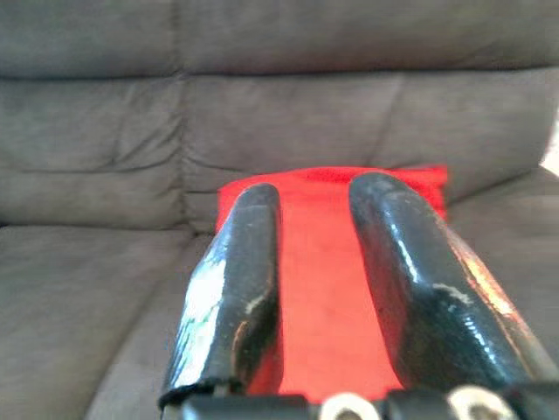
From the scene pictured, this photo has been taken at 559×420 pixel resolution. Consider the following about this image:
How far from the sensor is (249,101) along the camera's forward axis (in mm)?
665

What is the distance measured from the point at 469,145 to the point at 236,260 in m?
0.64

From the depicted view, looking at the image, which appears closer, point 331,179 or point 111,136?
point 331,179

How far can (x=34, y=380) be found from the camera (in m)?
0.46

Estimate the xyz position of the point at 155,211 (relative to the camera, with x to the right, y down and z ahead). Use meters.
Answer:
(-0.268, 0.015, 0.765)

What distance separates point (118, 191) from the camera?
762 mm

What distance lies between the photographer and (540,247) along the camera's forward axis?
19.19 inches

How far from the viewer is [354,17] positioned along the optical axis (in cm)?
57.1

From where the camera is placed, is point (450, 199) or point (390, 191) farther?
point (450, 199)

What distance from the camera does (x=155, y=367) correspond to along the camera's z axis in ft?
1.53

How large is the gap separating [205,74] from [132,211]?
0.33m

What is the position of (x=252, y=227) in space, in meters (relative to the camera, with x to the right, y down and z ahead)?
(-0.005, 0.004, 0.068)

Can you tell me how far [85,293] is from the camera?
582mm

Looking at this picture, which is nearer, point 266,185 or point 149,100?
point 266,185

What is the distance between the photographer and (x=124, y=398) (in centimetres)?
44.0

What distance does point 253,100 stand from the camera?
663 millimetres

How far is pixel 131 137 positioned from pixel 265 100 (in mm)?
296

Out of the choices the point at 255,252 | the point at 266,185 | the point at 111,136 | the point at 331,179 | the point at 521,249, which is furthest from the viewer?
the point at 111,136

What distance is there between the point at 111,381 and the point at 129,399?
1.85 inches

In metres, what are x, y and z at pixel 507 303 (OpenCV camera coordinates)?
(0.041, 0.018, 0.064)

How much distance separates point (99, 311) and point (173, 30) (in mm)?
514

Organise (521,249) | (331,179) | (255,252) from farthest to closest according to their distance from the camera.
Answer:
1. (331,179)
2. (521,249)
3. (255,252)

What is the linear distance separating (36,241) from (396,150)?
77.1 cm
